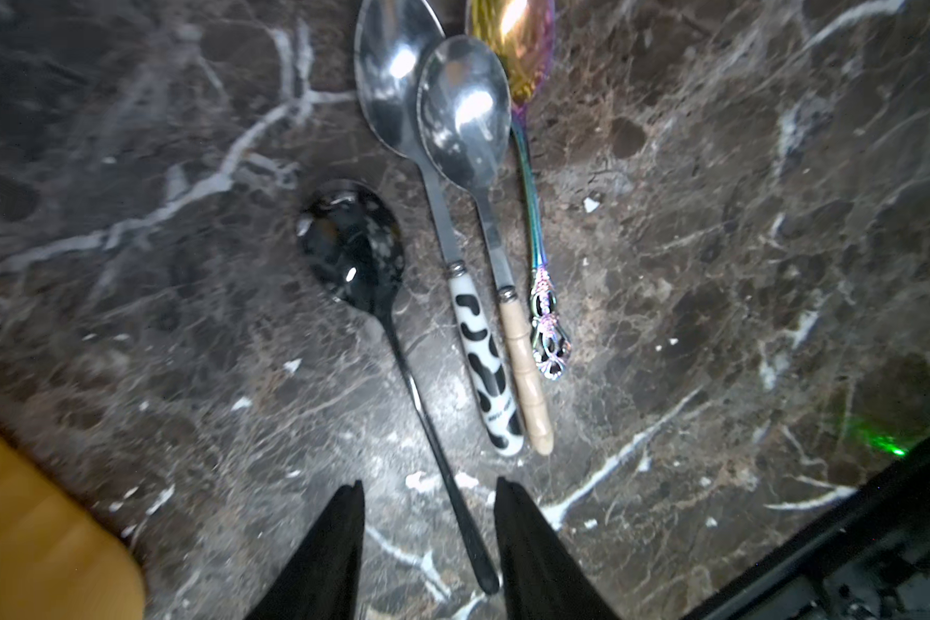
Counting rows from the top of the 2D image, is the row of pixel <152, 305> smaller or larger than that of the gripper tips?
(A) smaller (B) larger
(A) smaller

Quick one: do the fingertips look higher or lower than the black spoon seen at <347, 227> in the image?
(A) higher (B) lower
(B) lower

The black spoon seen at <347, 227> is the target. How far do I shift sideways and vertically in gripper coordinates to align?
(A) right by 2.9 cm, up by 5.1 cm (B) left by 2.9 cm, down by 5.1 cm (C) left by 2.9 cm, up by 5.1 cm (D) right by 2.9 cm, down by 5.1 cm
(C) left by 2.9 cm, up by 5.1 cm

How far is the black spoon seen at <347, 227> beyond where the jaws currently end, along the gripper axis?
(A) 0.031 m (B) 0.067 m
(B) 0.067 m

